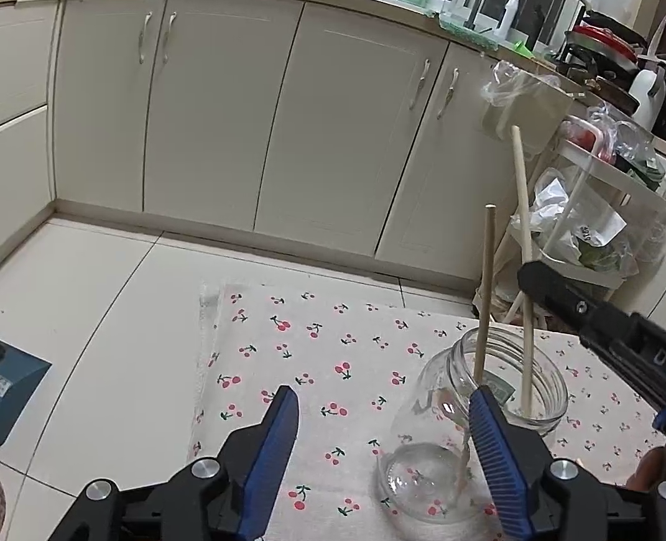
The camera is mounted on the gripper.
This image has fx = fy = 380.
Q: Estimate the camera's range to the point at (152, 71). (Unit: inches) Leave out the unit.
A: 33.5
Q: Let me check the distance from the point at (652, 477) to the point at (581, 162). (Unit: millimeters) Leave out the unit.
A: 829
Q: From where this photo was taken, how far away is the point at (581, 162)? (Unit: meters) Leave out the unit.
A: 0.728
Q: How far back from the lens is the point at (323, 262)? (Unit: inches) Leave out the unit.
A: 46.8
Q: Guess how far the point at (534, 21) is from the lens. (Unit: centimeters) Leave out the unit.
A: 106.4
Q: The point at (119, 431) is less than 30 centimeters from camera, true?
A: no
